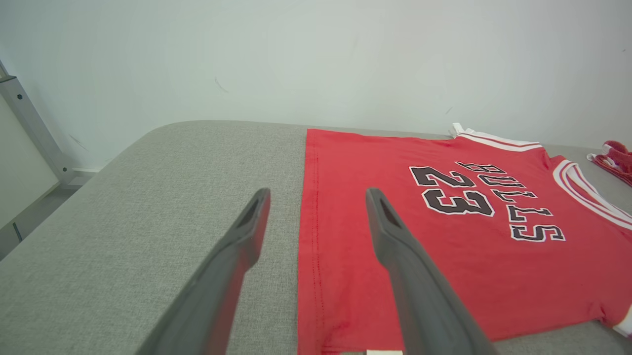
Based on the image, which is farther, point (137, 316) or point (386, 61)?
point (386, 61)

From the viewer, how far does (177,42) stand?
0.518 m

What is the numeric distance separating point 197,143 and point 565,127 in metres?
0.893

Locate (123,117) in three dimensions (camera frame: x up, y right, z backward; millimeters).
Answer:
(141, -505, -618)

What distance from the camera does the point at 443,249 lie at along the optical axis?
0.223 metres

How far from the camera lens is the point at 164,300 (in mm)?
183

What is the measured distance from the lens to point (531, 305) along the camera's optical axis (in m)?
0.186

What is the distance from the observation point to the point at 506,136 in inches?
24.85

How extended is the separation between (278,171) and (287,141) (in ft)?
0.284

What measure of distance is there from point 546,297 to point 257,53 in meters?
0.595

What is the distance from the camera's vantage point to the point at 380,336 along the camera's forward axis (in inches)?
6.58

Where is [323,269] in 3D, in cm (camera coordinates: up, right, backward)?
(-8.3, 0.8, -20.1)

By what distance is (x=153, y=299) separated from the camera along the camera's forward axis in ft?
0.599

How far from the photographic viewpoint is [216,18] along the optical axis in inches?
19.35

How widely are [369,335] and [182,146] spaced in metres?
0.347

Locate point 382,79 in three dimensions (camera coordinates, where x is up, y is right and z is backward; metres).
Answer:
(0.212, 0.159, -0.555)

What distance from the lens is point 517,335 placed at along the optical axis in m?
0.171

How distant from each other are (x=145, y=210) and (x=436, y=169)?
358mm

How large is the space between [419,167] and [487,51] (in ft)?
1.313

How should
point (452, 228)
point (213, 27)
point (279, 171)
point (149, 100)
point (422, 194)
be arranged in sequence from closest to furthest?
point (452, 228) → point (422, 194) → point (279, 171) → point (213, 27) → point (149, 100)

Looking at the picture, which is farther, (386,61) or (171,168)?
(386,61)

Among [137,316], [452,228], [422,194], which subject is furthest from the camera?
[422,194]

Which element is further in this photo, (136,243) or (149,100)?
(149,100)
